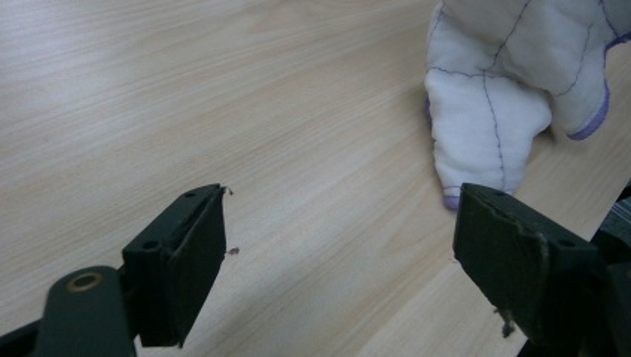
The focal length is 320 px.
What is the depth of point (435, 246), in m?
0.157
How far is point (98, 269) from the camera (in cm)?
6.4
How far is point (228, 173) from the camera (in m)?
0.160
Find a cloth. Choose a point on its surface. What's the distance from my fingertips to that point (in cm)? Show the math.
Where the fingertips would meet: pixel (343, 200), depth ~ 11.4 cm
Cloth: pixel (491, 104), depth ~ 17.5 cm
Ahead = object depth - fingertip depth = 17.5 - 11.4 = 6.1 cm
Right of the fingertips ~ 8.7 cm
Down from the fingertips ~ -4.8 cm
Straight-line distance = sqrt(ahead**2 + right**2 + down**2) = sqrt(6.1**2 + 8.7**2 + (-4.8)**2) = 11.7 cm
